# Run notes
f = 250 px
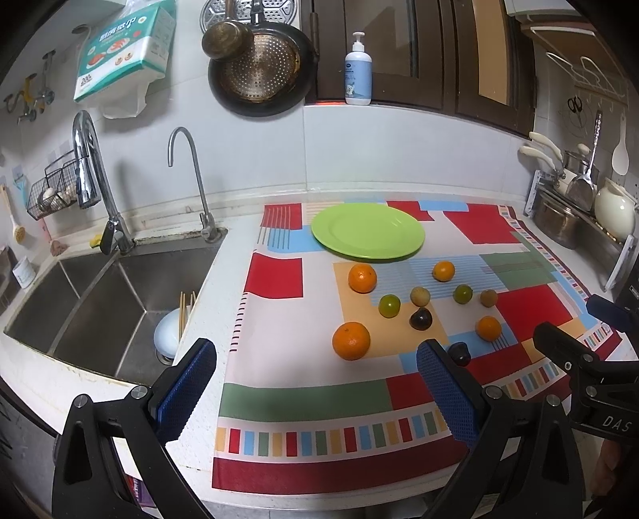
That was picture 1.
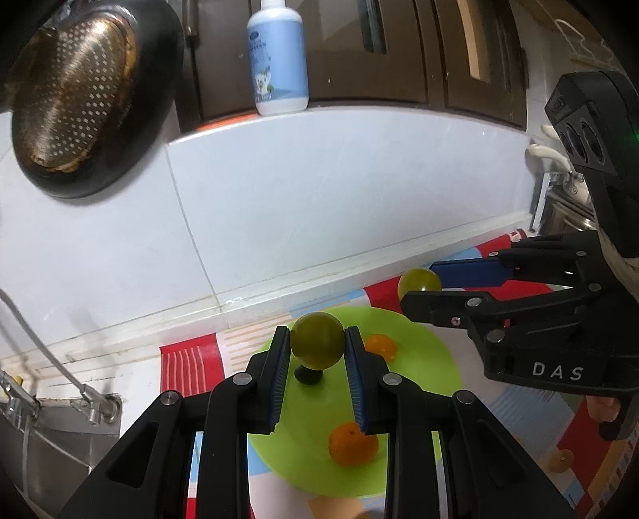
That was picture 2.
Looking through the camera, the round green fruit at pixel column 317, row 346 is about 10.7 cm away.
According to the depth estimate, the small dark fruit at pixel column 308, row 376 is 22.6 cm from the camera.
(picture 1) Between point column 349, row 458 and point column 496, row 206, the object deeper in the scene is point column 496, row 206.
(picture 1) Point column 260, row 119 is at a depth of 44.7 cm.
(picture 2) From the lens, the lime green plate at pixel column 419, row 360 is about 23.4 cm away.
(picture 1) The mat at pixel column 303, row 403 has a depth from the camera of 21.6 cm.
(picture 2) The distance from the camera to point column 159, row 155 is 17.9 cm.
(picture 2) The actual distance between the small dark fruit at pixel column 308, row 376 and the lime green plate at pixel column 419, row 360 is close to 12.0 cm.
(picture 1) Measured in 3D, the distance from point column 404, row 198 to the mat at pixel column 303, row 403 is 51.8 cm.
